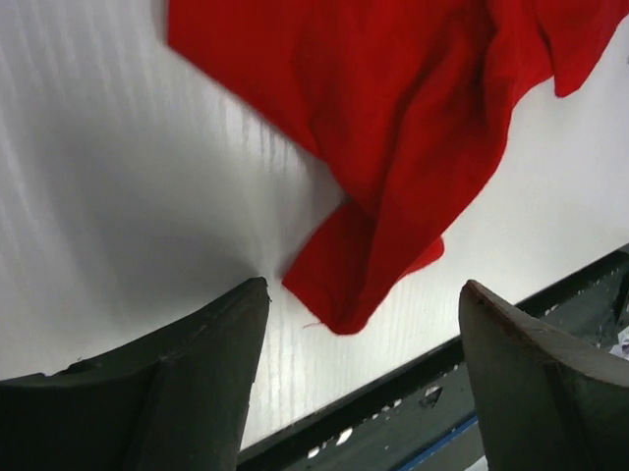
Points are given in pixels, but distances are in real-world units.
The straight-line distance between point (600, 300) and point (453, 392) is 18.7 cm.
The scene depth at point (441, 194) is 14.0 cm.
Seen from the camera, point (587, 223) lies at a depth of 28.3 cm.
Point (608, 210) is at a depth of 29.6 cm.
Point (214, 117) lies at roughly 12.3 cm from the camera.
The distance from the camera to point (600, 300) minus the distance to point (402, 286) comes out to 14.8 cm.
